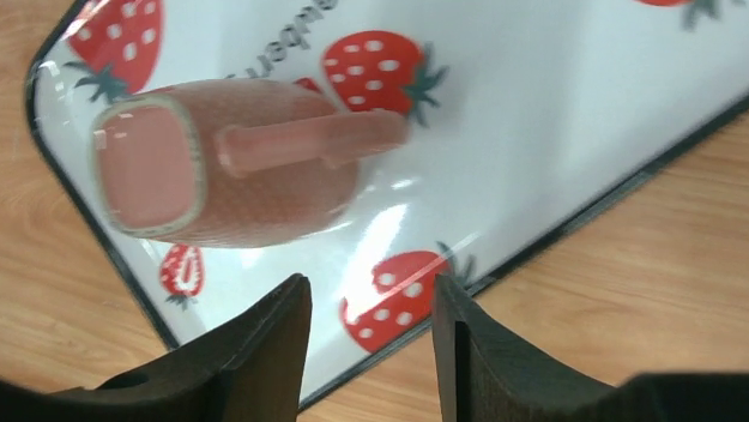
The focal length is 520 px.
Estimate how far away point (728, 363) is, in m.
0.224
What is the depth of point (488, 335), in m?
0.097
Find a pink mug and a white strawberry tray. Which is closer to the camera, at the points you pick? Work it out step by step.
Pink mug: pixel (228, 154), depth ≈ 17.8 cm
White strawberry tray: pixel (605, 42), depth ≈ 22.1 cm
Compare the depths: 17.8 < 22.1
Answer: pink mug
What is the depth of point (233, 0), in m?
0.277
